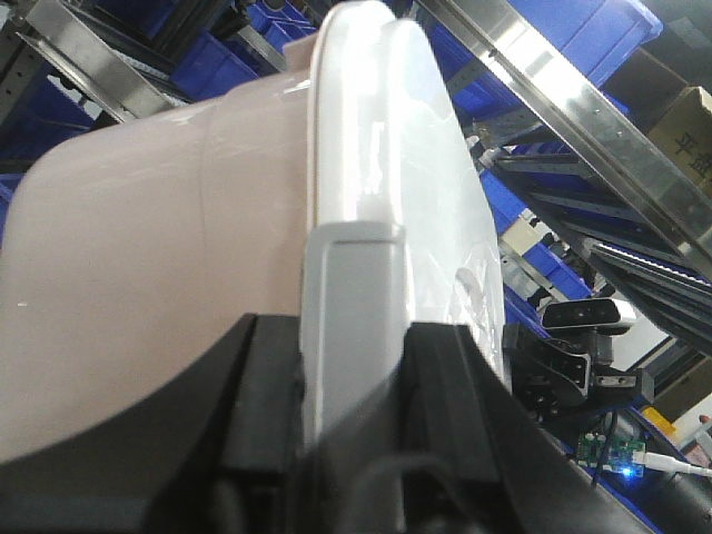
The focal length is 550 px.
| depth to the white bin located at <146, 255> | 15.1 cm |
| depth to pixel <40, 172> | 17.6 cm |
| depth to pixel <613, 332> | 43.7 cm |
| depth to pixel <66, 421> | 15.5 cm |
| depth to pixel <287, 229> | 13.5 cm |
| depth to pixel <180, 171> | 15.2 cm |
